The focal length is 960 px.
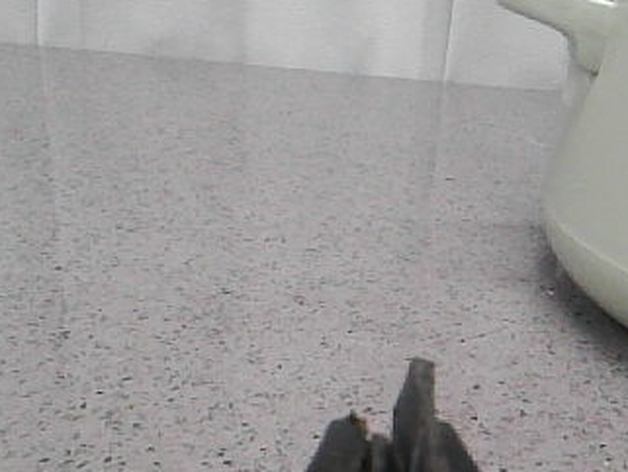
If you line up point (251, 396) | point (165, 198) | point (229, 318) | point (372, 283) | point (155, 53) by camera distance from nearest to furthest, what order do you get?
1. point (251, 396)
2. point (229, 318)
3. point (372, 283)
4. point (165, 198)
5. point (155, 53)

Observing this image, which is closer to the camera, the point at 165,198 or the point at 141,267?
the point at 141,267

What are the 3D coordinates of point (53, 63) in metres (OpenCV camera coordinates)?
(-0.189, -0.126, 0.734)

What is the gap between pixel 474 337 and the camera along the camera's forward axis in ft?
1.13

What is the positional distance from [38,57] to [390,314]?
0.48 meters

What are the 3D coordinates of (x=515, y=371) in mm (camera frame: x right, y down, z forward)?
(69, 46, 321)

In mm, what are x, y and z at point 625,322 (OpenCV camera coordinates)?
(109, 30, 329)

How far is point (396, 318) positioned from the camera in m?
0.36

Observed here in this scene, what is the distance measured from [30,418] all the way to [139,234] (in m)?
0.15

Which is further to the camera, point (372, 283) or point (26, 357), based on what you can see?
point (372, 283)

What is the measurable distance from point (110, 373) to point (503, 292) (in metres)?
0.16

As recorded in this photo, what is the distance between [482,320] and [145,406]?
133 mm

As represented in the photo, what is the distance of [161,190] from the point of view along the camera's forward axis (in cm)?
48.1

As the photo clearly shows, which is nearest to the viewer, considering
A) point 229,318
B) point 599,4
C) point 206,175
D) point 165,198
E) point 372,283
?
point 599,4

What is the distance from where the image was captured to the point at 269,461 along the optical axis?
0.27m

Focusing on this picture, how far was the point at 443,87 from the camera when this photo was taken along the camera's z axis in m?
0.75

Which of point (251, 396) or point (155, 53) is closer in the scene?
point (251, 396)

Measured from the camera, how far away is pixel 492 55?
76.4 cm

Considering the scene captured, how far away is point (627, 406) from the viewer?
0.30 m

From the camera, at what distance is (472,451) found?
0.27 metres

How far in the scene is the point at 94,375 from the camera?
12.17 inches

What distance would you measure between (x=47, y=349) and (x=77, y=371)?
0.062ft

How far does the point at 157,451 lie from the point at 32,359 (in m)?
0.07
